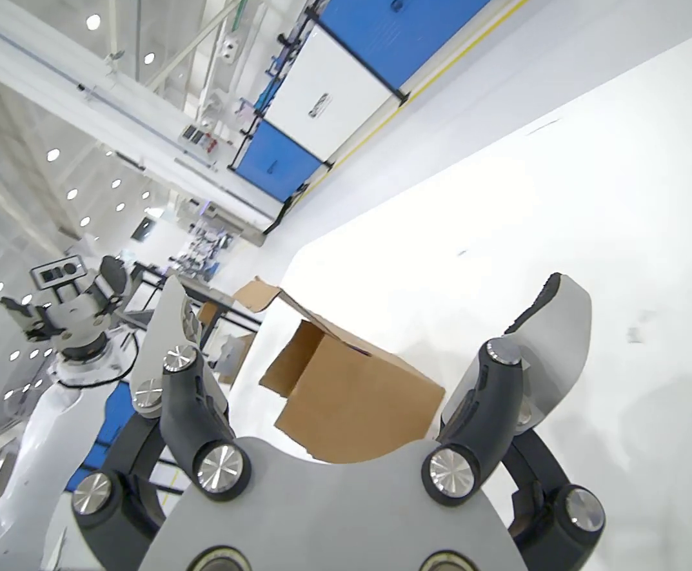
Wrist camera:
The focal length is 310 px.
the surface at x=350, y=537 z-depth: 0.052m
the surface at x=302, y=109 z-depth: 3.025m
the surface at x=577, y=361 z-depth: 0.081m
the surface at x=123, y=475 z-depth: 0.074m
